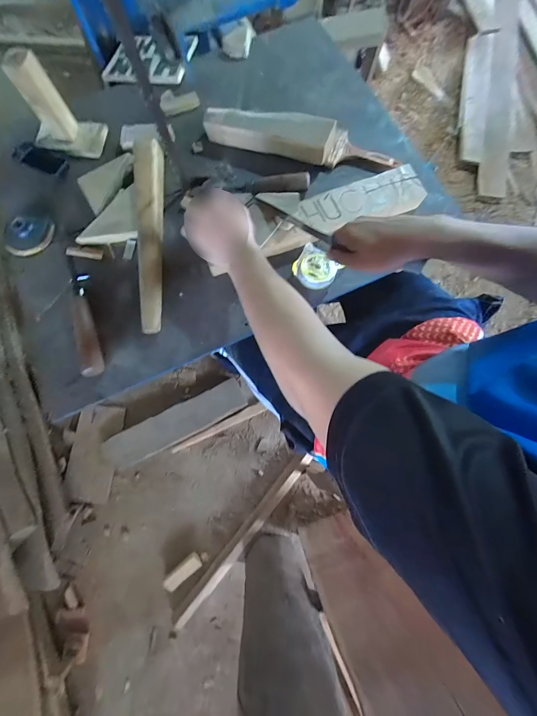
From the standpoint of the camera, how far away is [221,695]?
975 mm

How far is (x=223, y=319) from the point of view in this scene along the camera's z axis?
1.661 ft

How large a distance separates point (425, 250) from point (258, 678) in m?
0.877

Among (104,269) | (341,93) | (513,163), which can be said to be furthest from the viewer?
(513,163)

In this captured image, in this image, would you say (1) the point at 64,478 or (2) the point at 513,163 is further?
(2) the point at 513,163

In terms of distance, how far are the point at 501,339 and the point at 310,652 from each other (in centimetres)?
71.9

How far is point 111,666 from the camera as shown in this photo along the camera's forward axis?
3.263 feet

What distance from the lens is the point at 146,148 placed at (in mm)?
519

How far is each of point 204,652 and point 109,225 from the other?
1266 mm

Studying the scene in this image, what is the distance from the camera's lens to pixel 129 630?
3.378ft

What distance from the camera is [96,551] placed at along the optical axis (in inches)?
41.78

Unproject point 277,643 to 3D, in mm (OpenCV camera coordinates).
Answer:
(17, 626, 701)

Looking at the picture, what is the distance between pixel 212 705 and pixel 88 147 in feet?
5.022

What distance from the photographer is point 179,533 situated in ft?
3.534

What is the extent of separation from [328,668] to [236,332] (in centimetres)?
68.1

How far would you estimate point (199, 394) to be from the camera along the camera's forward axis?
117.0 centimetres

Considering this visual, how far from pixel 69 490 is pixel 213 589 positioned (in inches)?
24.13

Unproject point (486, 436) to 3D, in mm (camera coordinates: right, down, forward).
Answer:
(117, 41, 169)

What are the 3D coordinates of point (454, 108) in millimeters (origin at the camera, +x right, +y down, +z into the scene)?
(904, -1227, 1421)

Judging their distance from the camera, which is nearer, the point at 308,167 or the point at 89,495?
the point at 308,167

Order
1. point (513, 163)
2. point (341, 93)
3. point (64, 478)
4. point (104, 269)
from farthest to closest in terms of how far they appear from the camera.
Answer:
point (513, 163) > point (64, 478) > point (341, 93) > point (104, 269)

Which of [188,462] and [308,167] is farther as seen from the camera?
[188,462]

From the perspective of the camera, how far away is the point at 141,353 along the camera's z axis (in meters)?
0.481
